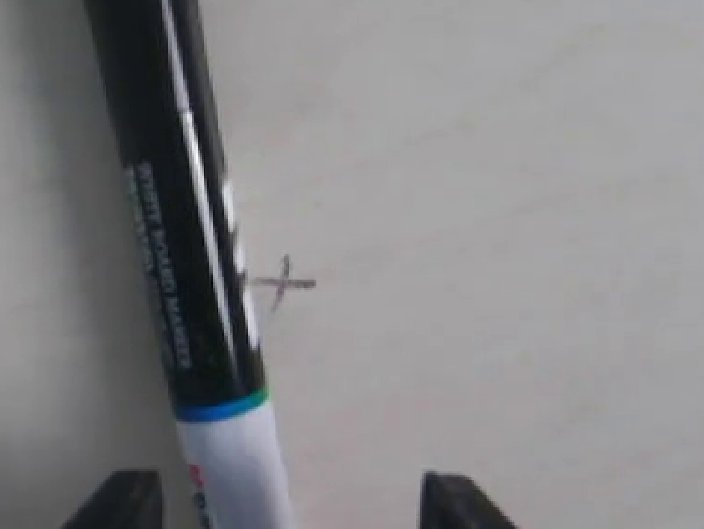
* **the marker z-depth:** 122 mm
* **pixel [94, 363] z distance from camera:** 143 mm
* **pixel of the small pencil cross:** [290, 281]
* **lens-to-pixel [548, 159] distance:** 143 mm
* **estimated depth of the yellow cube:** can't see any yellow cube
